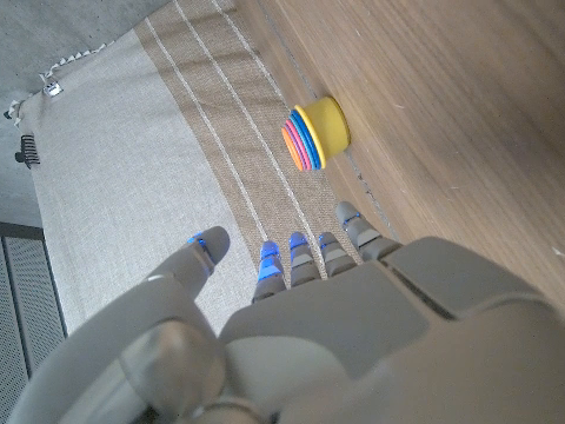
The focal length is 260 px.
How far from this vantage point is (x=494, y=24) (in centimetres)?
10.4

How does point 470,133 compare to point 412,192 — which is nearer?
point 470,133

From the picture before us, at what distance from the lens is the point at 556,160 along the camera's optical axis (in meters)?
0.10

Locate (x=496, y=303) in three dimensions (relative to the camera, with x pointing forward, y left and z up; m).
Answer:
(0.052, -0.044, -0.017)

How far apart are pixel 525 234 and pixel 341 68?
0.21 meters

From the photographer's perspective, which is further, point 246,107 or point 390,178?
point 246,107

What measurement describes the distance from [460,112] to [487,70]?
2.8 centimetres

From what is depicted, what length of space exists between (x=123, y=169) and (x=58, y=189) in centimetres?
22.2

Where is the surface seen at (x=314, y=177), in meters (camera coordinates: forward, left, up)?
(0.681, -0.085, 0.082)

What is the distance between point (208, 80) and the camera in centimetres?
80.8

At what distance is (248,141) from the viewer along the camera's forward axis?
740mm

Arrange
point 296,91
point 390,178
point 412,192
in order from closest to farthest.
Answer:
1. point 412,192
2. point 390,178
3. point 296,91

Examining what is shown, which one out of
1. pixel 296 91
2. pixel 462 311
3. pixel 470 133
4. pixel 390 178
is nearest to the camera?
pixel 462 311

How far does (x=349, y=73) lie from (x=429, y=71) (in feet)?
0.39

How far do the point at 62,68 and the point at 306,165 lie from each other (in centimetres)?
103.7

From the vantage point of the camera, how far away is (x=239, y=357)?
57mm

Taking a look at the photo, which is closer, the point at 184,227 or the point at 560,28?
the point at 560,28

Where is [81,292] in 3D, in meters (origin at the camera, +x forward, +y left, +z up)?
(0.746, 0.558, -0.207)

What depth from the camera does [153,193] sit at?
0.77m

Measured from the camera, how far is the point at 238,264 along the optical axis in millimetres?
675

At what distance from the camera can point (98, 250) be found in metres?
0.76

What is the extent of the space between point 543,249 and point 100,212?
3.063 ft

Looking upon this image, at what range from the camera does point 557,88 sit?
92 millimetres
